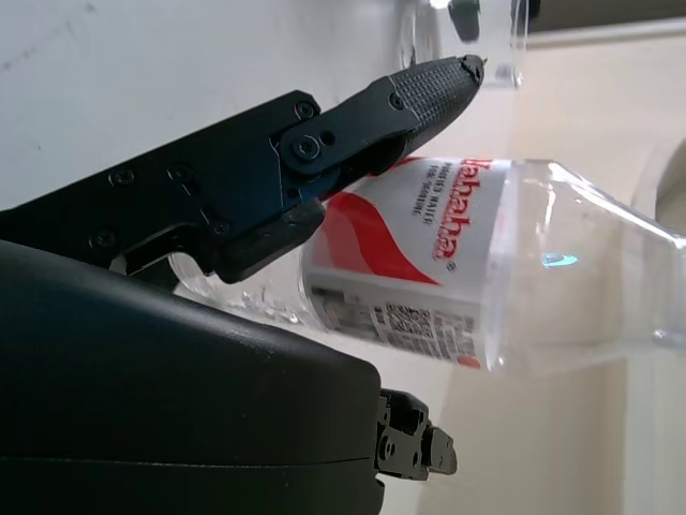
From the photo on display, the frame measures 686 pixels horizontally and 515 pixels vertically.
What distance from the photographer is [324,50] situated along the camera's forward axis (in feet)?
0.74

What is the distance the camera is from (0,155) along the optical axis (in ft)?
0.34

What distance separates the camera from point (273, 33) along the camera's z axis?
7.40 inches
